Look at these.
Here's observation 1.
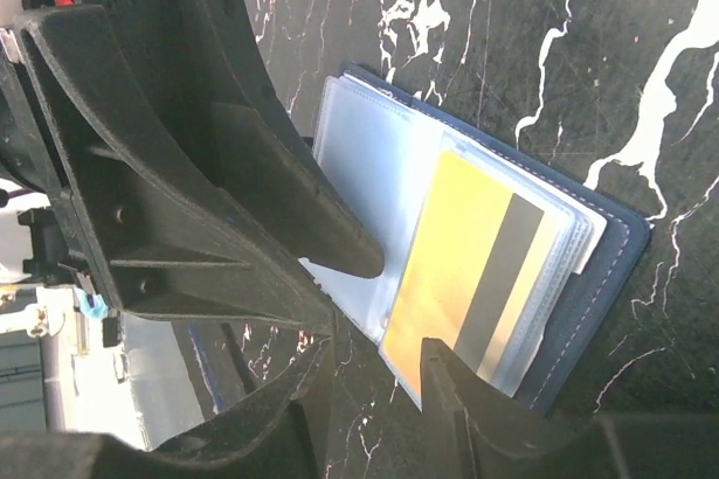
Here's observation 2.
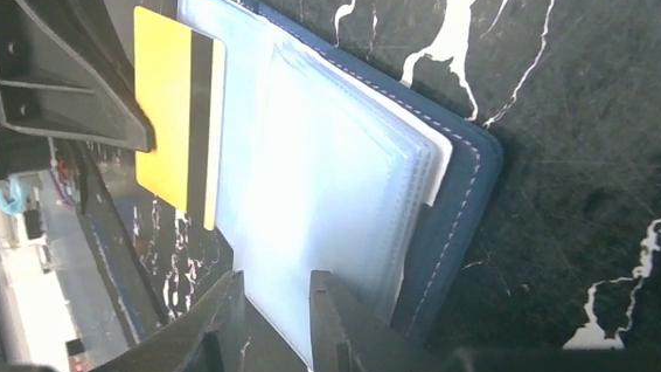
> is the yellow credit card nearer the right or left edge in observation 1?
right
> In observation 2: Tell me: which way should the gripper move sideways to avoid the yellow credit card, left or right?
right
